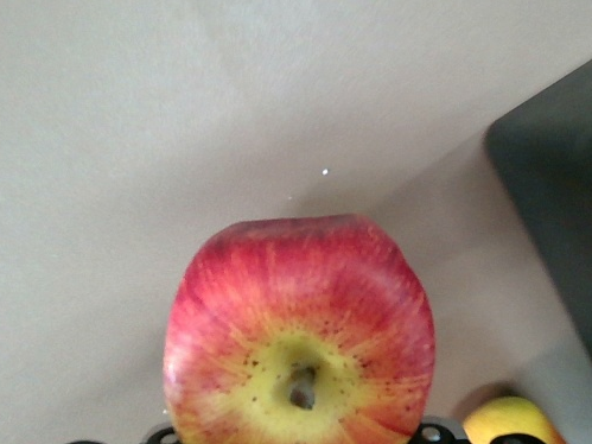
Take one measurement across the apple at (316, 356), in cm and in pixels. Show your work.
True size ≈ 6.0 cm
Endpoints: (164, 366), (435, 349)
Apparent size = √((435 − 164)² + (366 − 349)²) = 272 px
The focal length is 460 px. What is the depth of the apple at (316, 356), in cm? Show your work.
Depth = focal length × true size / apparent size = 460 × 6.0 / 272 = 10.1 cm
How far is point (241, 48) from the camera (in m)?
0.195
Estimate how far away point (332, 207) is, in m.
0.216
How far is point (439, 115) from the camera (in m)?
0.213
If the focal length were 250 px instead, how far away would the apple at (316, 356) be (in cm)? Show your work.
Depth = focal length × true size / apparent size = 250 × 6.0 / 272 = 5.5 cm
